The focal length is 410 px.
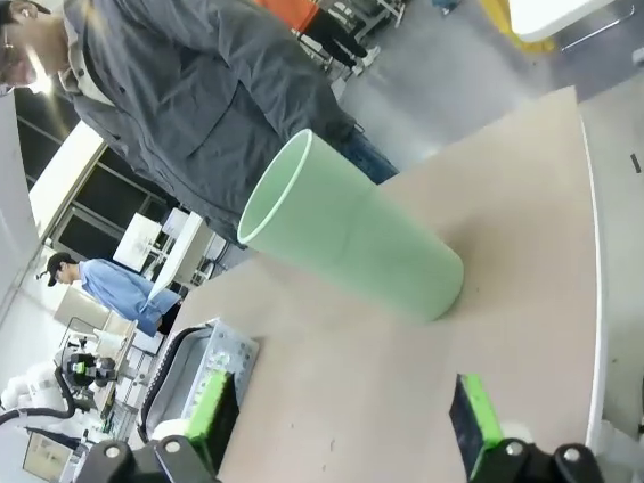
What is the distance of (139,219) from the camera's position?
173.02 inches

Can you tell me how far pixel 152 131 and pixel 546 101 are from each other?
0.582 metres

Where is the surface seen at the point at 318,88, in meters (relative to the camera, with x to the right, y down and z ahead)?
(-0.005, -0.224, 0.572)

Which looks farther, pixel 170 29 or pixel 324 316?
pixel 170 29

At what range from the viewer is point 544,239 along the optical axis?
0.257 m

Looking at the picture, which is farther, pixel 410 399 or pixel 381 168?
pixel 381 168

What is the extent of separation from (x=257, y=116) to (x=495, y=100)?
173.3 cm

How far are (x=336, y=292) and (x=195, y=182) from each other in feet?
1.237

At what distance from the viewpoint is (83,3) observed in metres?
0.523

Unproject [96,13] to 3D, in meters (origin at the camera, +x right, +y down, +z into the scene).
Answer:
(-0.366, -0.377, 0.527)

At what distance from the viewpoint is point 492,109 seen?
192.6 cm

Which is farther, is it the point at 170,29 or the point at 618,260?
the point at 618,260

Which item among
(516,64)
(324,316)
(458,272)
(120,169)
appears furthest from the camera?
(120,169)

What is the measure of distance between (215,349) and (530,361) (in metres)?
0.408

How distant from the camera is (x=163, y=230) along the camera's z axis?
4.482 meters

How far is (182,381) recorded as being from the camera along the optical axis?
0.529 metres

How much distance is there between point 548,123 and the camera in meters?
0.305

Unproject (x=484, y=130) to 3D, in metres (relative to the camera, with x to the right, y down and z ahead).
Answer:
(0.162, -0.112, 0.379)

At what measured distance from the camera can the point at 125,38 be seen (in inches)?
21.21

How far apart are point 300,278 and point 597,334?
16.68 inches

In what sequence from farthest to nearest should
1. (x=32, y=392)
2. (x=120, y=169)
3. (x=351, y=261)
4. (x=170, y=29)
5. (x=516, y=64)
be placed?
(x=120, y=169) → (x=516, y=64) → (x=32, y=392) → (x=170, y=29) → (x=351, y=261)

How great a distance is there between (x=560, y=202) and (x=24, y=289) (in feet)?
18.205

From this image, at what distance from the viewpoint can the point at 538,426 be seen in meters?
0.191
